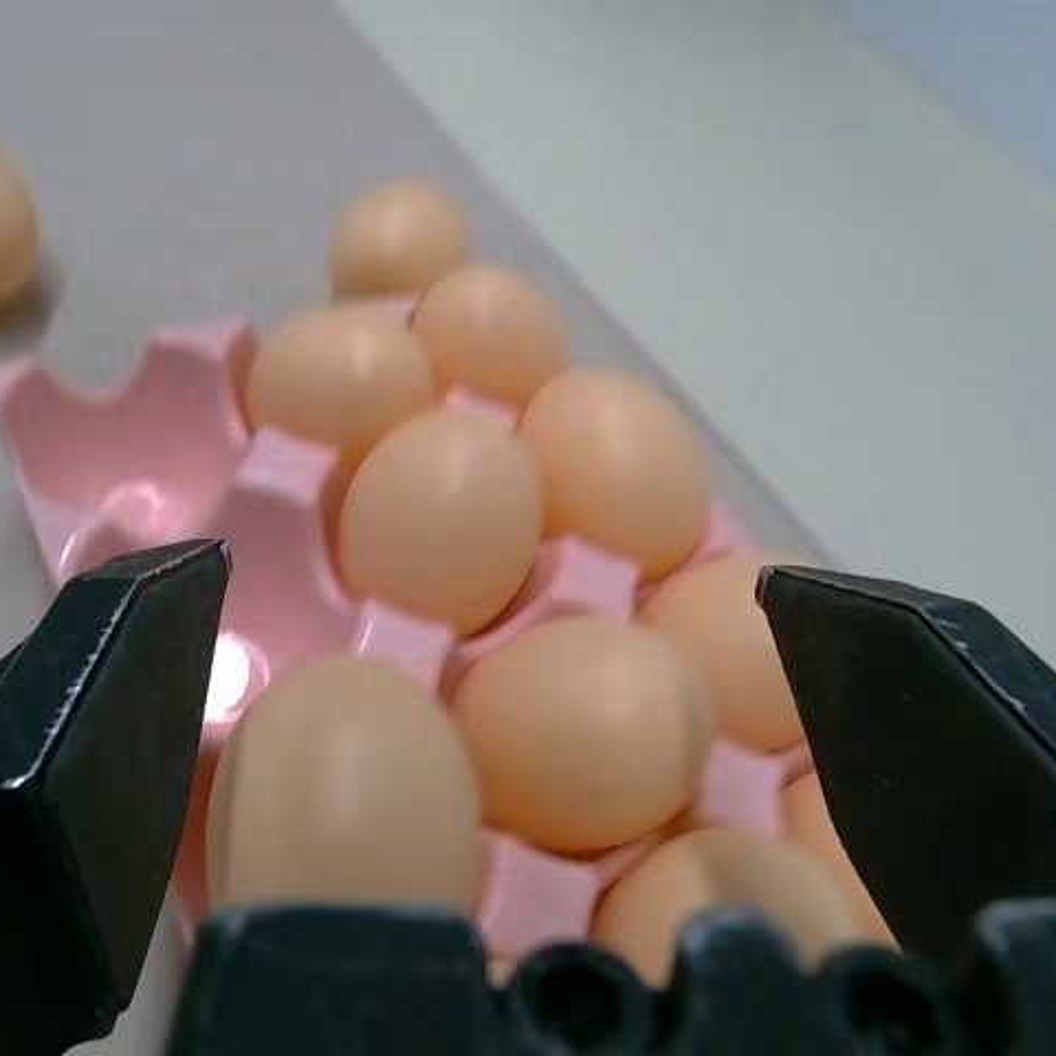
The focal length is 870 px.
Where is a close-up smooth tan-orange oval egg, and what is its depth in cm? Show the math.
Position in the image: (443, 504)
Endpoints: (353, 480), (535, 547)
Span in pixels = sqrt((535 - 353)**2 + (547 - 480)**2) = 194 px
Physical span ~ 3.9 cm
Distance from the camera = focal length * physical span / span in pixels = 870 * 3.9 / 194 = 17.5 cm
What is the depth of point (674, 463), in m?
0.196
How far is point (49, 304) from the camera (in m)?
0.237
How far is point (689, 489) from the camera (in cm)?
19.7
